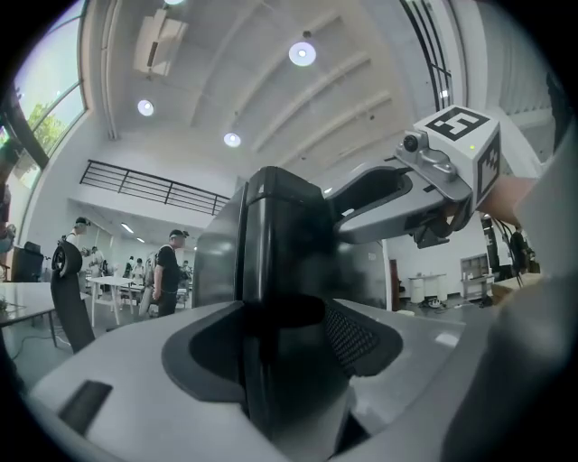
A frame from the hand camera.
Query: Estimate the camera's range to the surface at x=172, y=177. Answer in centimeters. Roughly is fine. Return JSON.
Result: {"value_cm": 348}
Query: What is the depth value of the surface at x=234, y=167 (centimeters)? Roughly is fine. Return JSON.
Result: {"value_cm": 516}
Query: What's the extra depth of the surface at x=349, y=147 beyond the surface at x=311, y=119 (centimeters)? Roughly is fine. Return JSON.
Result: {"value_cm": 99}
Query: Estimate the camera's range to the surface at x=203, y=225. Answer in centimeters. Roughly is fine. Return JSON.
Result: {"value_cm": 395}
